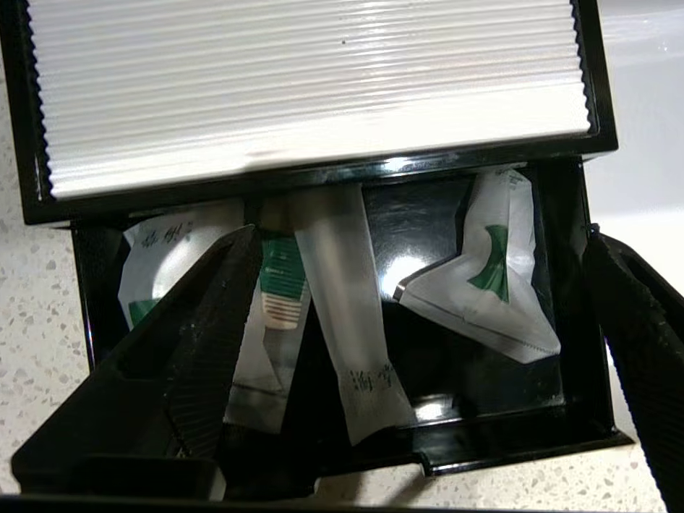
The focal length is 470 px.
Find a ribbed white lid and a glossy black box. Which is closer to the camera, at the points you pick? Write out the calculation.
Ribbed white lid: at (312, 87), depth ~ 17.6 cm
Glossy black box: at (576, 304), depth ~ 20.8 cm
Comparison: 17.6 < 20.8
Closer: ribbed white lid
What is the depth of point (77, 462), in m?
0.066
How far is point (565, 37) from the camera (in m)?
0.182
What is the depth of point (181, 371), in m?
0.086
